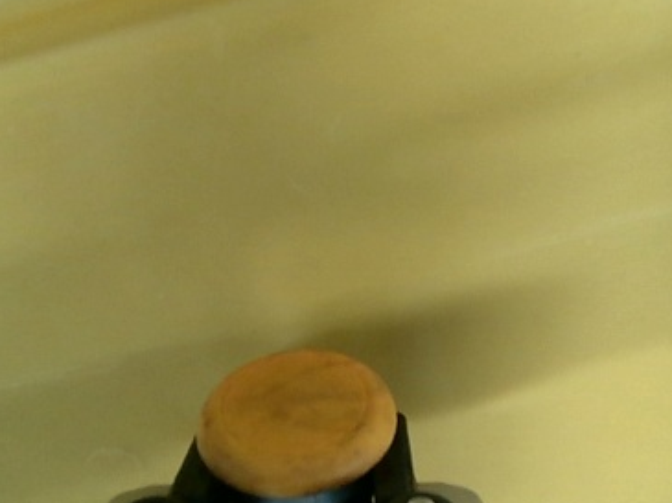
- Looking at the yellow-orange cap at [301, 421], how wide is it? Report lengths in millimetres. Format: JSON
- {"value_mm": 38}
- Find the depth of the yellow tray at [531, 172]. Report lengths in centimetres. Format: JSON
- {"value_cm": 15.1}
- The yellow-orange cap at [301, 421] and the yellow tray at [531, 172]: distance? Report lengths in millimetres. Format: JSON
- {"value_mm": 69}
